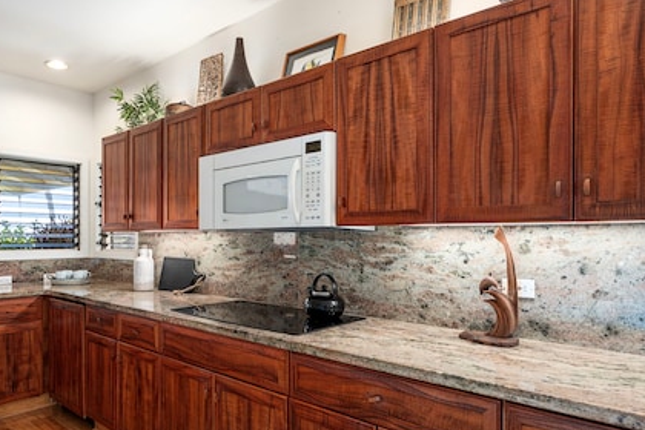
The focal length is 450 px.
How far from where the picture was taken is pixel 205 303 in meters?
2.68

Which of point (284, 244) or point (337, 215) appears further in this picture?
point (284, 244)

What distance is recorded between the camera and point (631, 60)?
1431mm

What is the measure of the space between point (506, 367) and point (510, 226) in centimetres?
71

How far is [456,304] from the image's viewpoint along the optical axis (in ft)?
6.51

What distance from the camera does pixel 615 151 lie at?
144 centimetres

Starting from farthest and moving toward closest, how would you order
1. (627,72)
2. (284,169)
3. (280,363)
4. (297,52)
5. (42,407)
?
(42,407) > (297,52) > (284,169) > (280,363) > (627,72)

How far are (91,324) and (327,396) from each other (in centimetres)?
195

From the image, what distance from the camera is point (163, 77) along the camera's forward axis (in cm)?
362

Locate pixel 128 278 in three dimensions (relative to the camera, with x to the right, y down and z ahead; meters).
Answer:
(-1.72, 0.57, 3.75)

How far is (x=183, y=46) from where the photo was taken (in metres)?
3.40

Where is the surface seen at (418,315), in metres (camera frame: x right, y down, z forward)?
(0.43, 0.47, 2.09)

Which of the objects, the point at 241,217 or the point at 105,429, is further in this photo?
the point at 105,429

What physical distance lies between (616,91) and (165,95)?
309 cm

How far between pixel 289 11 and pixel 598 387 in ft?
8.18

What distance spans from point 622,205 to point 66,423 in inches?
139

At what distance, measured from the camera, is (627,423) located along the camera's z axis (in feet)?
3.44

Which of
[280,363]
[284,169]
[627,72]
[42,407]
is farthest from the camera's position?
[42,407]

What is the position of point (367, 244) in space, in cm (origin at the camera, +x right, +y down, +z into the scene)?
(22, 16, 229)

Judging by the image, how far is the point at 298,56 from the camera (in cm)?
266

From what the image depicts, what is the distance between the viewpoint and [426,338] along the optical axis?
1.78 metres

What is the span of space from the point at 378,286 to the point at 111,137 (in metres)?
2.49
